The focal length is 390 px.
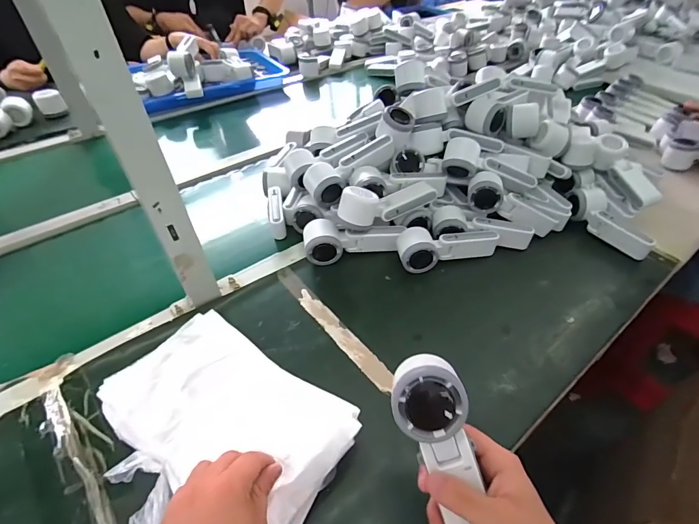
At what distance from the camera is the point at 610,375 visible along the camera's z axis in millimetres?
1075

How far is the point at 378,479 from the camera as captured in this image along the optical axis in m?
0.398

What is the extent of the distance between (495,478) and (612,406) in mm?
1033

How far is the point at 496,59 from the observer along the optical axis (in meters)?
1.293

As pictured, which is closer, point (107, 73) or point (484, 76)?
point (107, 73)

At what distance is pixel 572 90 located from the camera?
3.724 ft

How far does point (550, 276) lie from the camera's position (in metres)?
0.615

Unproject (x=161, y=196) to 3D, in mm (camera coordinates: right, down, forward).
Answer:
(-208, -72, 449)

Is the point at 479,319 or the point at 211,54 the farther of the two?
the point at 211,54

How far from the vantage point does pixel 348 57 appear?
1345 millimetres

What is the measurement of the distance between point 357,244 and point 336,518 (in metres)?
0.382

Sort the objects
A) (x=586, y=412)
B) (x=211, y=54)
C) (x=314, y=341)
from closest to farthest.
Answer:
1. (x=314, y=341)
2. (x=586, y=412)
3. (x=211, y=54)

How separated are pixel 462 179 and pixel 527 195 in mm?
131

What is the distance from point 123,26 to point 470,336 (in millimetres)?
1533

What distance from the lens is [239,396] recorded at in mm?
429

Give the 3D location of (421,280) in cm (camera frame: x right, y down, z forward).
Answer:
(11.6, 3.0, 61.4)

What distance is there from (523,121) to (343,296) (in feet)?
1.569

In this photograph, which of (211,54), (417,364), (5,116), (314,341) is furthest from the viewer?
(211,54)

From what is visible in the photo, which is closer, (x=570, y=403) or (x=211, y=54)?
(x=570, y=403)

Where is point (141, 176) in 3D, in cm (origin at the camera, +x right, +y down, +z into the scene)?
(-21.6, -8.8, 42.3)

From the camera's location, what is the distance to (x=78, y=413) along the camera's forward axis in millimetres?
458

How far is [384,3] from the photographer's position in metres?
1.724

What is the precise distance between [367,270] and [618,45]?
1086mm
